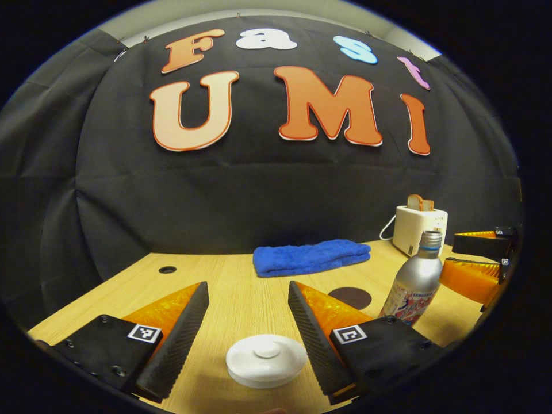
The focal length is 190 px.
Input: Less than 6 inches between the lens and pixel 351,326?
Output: Yes.
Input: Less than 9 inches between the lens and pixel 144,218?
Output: No.
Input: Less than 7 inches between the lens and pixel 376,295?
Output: No.
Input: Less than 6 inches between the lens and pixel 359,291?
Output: No.
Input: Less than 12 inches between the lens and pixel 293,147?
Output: No.
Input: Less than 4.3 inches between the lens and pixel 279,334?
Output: No.
